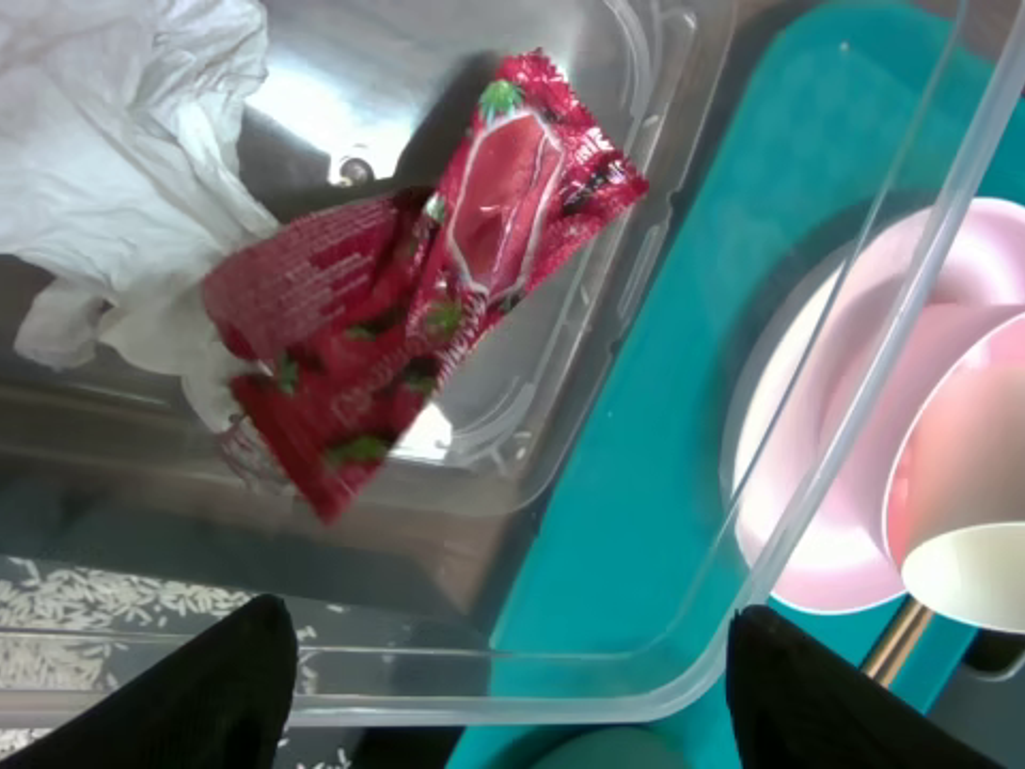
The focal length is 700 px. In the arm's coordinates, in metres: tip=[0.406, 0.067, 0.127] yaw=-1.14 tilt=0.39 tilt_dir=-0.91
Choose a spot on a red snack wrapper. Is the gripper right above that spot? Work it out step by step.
Red snack wrapper: pixel (357, 302)
Spot straight below the gripper: (401, 443)
Error right in the picture ≈ -0.004 m
Error up in the picture ≈ 0.026 m
Picture right, in the arm's axes = (cos(yaw), sin(yaw)) = (cos(-1.14), sin(-1.14)) = (0.418, -0.909)
Picture up, in the arm's axes = (-sin(yaw), cos(yaw)) = (0.909, 0.418)
Move = error right * picture right + error up * picture up = -0.004 * (0.418, -0.909) + 0.026 * (0.909, 0.418) = (0.022, 0.015) m
Goal = tip + move = (0.406, 0.067) + (0.022, 0.015) = (0.428, 0.082) m
Distance to move = sqrt(0.022^2 + 0.015^2) = 0.027 m
Lined up (within 0.02 m)? 0.027 >= 0.02, so no
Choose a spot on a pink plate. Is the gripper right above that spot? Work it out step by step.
Pink plate: pixel (1008, 268)
Spot straight below the gripper: (401, 443)
Error right in the picture ≈ 0.275 m
Error up in the picture ≈ 0.009 m
Picture right, in the arm's axes = (cos(yaw), sin(yaw)) = (cos(-1.14), sin(-1.14)) = (0.418, -0.909)
Picture up, in the arm's axes = (-sin(yaw), cos(yaw)) = (0.909, 0.418)
Move = error right * picture right + error up * picture up = 0.275 * (0.418, -0.909) + 0.009 * (0.909, 0.418) = (0.123, -0.246) m
Goal = tip + move = (0.406, 0.067) + (0.123, -0.246) = (0.529, -0.179) m
Distance to move = sqrt(0.123^2 + (-0.246)^2) = 0.275 m
Lined up (within 0.02 m)? 0.275 >= 0.02, so no
